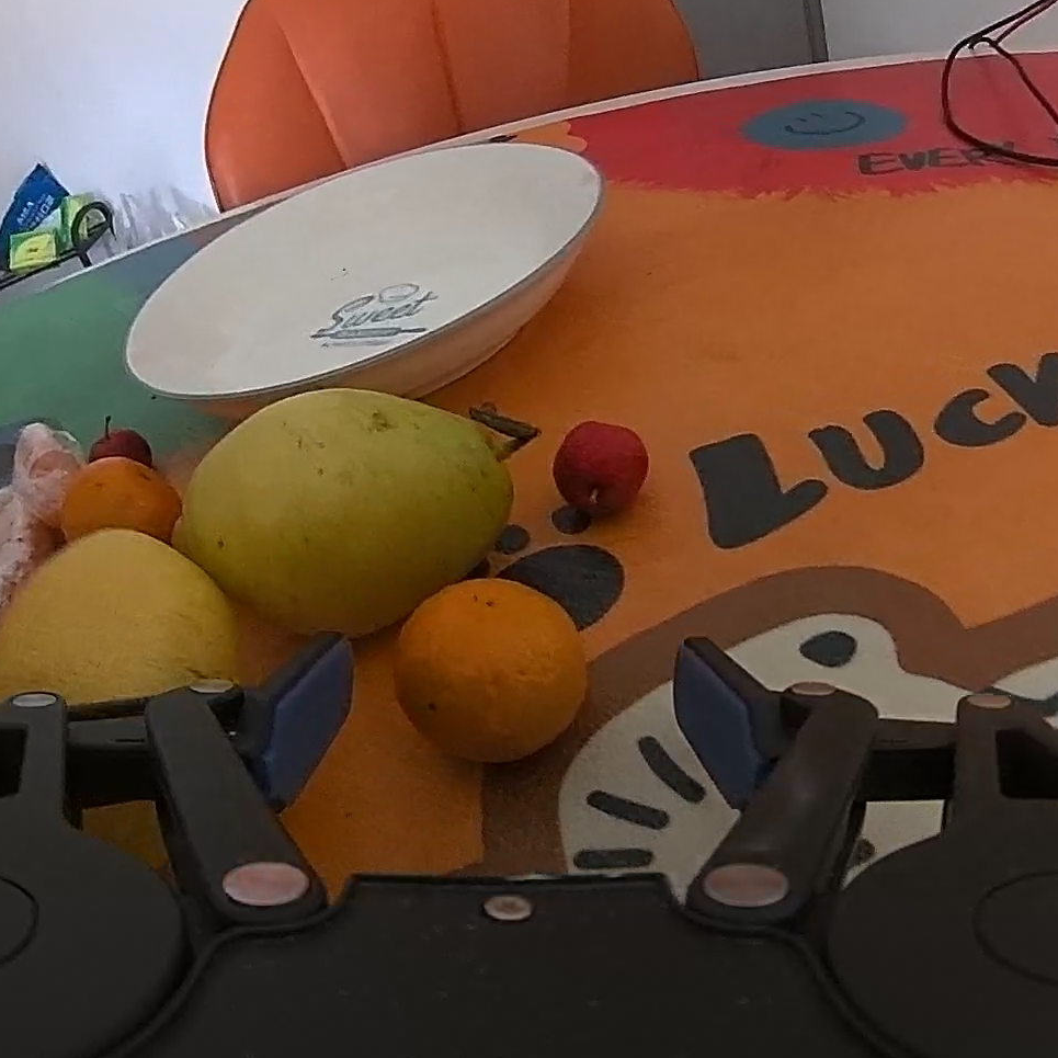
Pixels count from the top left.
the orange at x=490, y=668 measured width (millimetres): 40
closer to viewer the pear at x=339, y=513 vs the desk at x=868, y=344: pear
